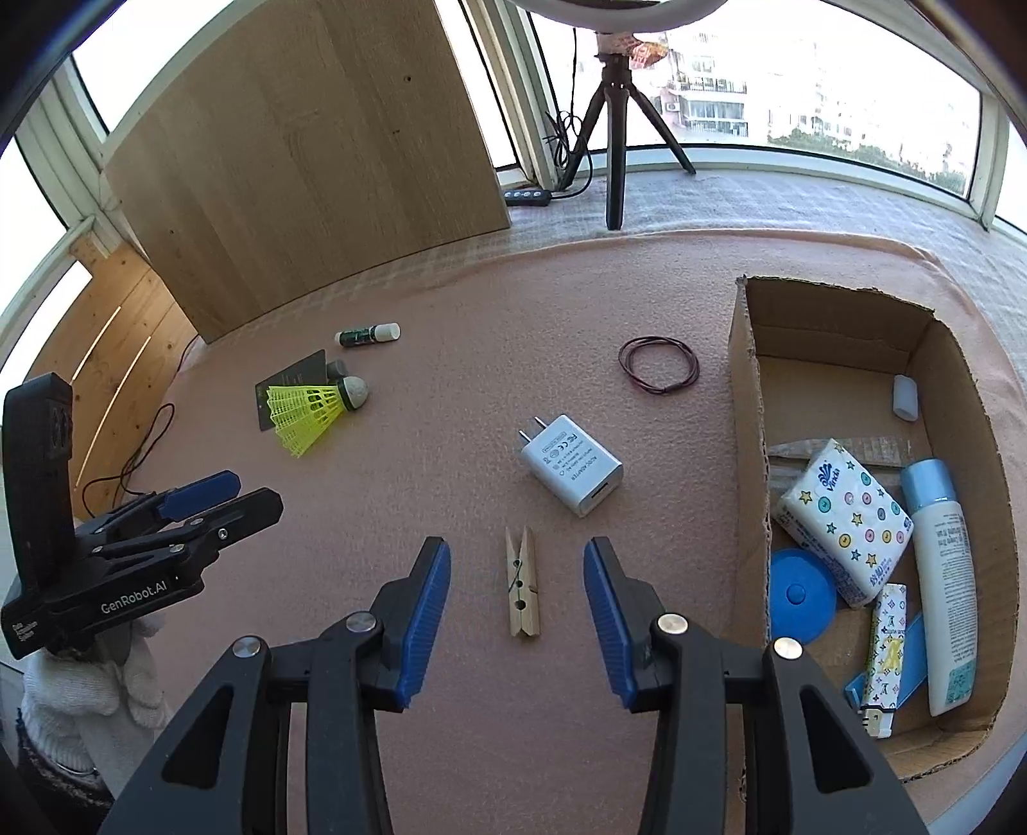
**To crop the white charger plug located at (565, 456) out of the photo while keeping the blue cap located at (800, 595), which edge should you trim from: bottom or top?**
top

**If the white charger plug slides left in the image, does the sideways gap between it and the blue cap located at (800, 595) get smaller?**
no

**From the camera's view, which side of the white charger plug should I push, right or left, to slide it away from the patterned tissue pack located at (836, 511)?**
right

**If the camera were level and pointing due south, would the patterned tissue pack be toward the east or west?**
west

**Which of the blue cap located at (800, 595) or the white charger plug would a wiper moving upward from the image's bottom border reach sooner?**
the blue cap

